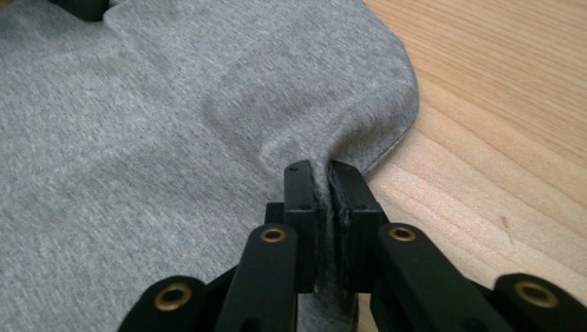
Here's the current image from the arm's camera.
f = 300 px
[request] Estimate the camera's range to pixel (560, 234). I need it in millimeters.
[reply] 101 millimeters.
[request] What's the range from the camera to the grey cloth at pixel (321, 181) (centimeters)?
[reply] 9.3 centimeters.
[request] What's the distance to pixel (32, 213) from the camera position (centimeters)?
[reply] 10.6 centimeters.
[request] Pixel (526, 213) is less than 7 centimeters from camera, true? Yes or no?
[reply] No.
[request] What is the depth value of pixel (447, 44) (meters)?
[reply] 0.137 meters.
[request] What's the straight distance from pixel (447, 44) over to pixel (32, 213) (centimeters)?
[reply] 18.2 centimeters.
